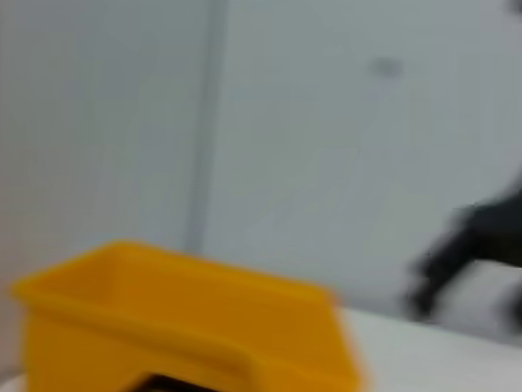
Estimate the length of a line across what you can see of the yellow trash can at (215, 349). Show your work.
Actual size ≈ 23.0 cm
Edge pixels: (24, 342), (352, 355)
Apparent size = √((352 - 24)² + (355 - 342)²) = 328 px
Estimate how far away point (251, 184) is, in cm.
97.0
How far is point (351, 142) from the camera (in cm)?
92.4
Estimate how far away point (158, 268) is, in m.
0.66
